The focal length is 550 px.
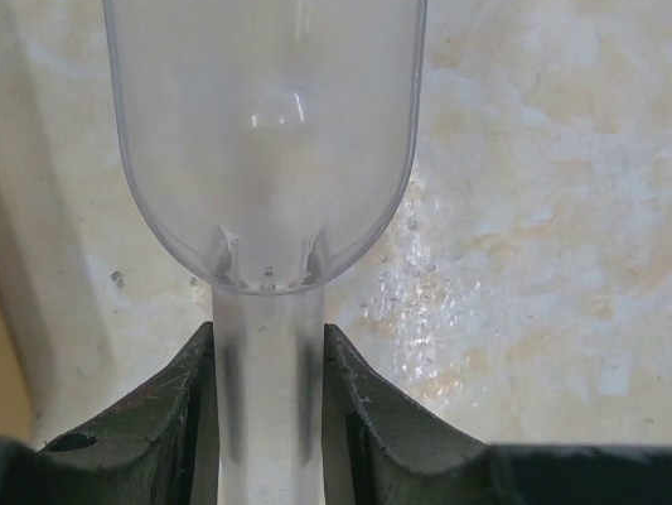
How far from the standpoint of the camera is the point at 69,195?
174 millimetres

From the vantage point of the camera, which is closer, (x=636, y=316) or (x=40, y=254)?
(x=40, y=254)

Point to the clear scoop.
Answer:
(266, 104)

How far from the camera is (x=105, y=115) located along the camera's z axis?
171mm

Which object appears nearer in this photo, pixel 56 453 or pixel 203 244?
pixel 56 453

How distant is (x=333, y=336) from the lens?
0.132 m

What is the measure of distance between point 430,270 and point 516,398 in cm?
5.8

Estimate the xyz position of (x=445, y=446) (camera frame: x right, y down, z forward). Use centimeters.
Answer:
(1.4, 2.5, 7.2)

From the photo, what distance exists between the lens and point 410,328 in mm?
194

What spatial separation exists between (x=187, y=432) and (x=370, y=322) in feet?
0.386

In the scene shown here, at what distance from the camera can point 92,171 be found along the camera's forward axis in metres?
0.173

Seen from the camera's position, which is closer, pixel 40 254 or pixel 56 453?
pixel 56 453

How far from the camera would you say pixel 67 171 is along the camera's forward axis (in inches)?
6.80

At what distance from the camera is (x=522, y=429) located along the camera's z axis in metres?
0.204

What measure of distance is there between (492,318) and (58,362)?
153mm

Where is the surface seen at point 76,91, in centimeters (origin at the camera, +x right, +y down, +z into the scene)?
(-8.4, -5.2, 16.9)

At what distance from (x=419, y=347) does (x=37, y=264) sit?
0.443 ft

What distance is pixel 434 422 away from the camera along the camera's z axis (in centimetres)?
8.6
